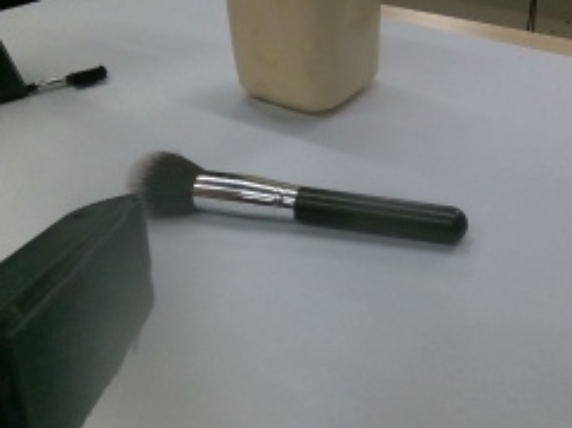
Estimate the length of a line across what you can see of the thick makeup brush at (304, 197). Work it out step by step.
True span ≈ 16.6 cm
Edges: (130, 181), (462, 212)
Span in the image = √((462 - 130)² + (212 - 181)²) = 333 px
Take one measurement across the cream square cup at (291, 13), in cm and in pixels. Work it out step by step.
True span ≈ 9.6 cm
Edges: (230, 13), (379, 13)
Span in the image = 379 - 230 = 149 px
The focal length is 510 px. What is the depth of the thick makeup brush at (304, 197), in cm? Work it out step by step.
Distance = focal length · true span / span in the image = 510 · 16.6 / 333 = 25.4 cm
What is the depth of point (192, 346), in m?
0.20
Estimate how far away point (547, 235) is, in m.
0.24
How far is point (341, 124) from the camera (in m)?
0.33
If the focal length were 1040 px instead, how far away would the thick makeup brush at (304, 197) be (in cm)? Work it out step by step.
Distance = focal length · true span / span in the image = 1040 · 16.6 / 333 = 51.8 cm
